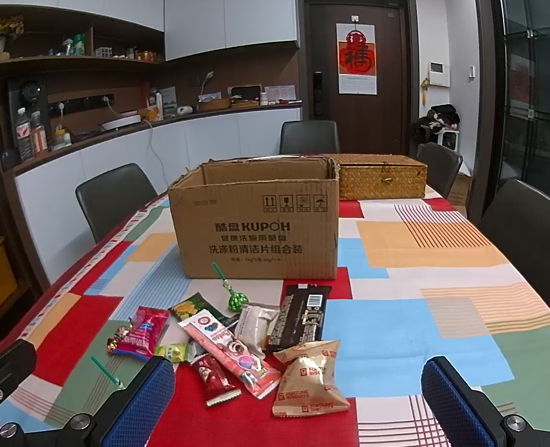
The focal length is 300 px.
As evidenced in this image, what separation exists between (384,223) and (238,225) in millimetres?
333

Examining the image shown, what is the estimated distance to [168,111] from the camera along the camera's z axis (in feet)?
7.66

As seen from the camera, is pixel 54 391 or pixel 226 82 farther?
pixel 226 82

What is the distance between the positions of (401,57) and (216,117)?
166.5cm

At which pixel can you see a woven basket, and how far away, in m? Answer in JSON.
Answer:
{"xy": [379, 182], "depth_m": 0.727}

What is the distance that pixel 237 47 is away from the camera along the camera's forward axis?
1968 millimetres

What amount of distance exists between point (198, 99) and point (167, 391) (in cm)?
257.2

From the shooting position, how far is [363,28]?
2.15m

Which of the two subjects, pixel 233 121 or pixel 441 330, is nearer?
pixel 441 330

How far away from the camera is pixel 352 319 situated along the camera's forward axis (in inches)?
13.45

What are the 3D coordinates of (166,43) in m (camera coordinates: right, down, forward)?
(-0.867, -1.443, 1.956)

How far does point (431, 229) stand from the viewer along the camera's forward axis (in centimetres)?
55.9

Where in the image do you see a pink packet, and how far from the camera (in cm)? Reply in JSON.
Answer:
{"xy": [141, 333], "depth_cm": 31.0}

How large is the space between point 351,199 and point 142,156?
138.8 centimetres

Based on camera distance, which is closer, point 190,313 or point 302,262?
point 190,313

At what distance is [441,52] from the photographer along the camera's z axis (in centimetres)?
196.0

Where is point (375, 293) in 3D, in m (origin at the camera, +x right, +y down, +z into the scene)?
(0.137, 0.093, 0.386)

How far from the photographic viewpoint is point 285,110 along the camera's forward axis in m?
2.11

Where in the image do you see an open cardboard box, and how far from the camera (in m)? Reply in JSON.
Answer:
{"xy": [258, 224], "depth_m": 0.399}

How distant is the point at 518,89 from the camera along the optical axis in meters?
1.24
